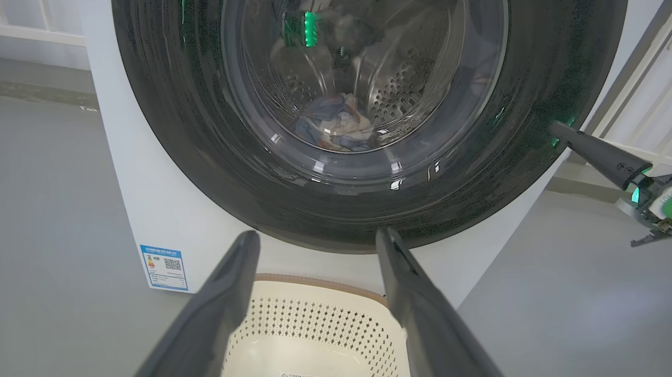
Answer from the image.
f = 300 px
Query: Which sits closer to the camera, the point at column 389, row 40 or the point at column 540, row 62, in this frame?
Result: the point at column 540, row 62
Query: The point at column 24, row 303 is how far from the camera?
Result: 17.8 inches
Query: i need the depth for the point at column 499, row 280
Result: 28.2 inches
Query: Please report the distance between the lens and the point at column 650, row 290.
Result: 31.0 inches
Query: Depth check: is the point at column 130, row 82 in front of the point at column 97, row 248 from the camera's point of view?
Result: yes
Query: Could you work out the distance between the point at column 389, row 40 and the point at column 97, row 248?
Result: 26.4 inches
